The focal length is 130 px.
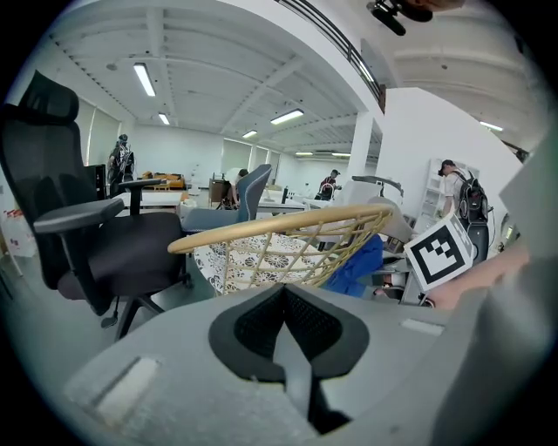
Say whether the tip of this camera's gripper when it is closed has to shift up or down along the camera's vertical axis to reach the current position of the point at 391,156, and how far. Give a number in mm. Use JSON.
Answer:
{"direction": "up", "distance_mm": 1484}

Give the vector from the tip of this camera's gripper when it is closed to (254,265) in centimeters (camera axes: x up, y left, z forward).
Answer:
(-9.0, 9.6, 30.1)

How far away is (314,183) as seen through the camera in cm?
552.3

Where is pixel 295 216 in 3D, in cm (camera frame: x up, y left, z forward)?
(0.4, -1.1, 10.5)

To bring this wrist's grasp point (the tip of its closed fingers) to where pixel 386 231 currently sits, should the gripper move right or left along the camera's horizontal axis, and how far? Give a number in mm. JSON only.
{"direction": "right", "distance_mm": 779}

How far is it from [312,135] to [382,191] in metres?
3.86

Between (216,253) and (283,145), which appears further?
(283,145)

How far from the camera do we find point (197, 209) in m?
0.92

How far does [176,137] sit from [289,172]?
4.89m

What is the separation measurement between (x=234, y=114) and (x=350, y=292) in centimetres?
469.4

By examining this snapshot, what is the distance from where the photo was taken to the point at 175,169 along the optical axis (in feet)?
13.98

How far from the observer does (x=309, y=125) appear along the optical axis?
3.39m

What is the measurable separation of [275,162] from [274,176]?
63.3 centimetres

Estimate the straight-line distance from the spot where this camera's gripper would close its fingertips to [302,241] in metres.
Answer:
0.45

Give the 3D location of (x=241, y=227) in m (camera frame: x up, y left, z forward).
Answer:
(-0.005, 0.033, 0.107)

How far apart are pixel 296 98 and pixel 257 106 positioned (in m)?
1.16

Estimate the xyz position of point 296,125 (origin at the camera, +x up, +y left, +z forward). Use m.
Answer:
(3.093, -0.501, 3.710)

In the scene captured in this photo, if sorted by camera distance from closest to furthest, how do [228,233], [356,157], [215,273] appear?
[228,233]
[215,273]
[356,157]

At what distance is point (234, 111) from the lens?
10.028ft

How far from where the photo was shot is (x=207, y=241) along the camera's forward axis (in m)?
0.11

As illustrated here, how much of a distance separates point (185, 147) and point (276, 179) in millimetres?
4027

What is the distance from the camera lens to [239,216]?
0.92 metres

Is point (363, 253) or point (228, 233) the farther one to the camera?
point (363, 253)

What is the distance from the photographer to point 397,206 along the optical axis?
80.8 centimetres

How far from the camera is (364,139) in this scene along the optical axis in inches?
75.03

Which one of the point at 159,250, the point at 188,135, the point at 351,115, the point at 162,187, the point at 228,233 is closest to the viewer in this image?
the point at 228,233

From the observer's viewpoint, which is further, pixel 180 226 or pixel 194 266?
pixel 194 266
